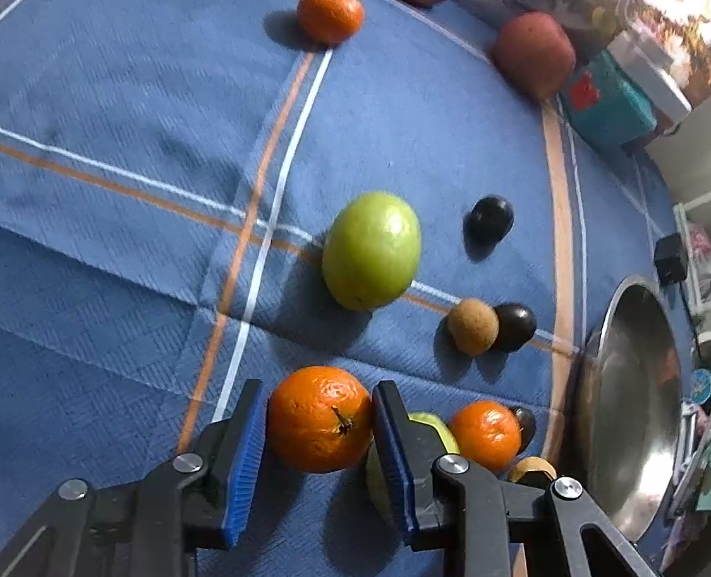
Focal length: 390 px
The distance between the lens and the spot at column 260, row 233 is 0.16 meters.
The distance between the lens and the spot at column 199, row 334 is 0.14 meters.
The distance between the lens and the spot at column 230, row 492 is 0.07 meters.
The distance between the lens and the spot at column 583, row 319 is 0.26 meters.
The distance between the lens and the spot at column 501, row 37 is 0.27 meters.
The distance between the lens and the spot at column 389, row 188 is 0.19 meters.
